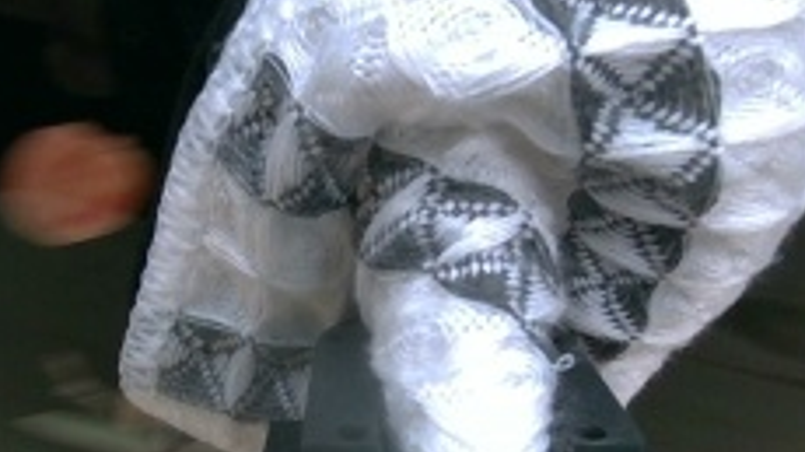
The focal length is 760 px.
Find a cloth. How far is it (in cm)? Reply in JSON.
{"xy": [526, 113], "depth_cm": 7.4}
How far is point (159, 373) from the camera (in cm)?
11.6
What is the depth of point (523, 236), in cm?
7.9
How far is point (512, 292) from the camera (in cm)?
7.8
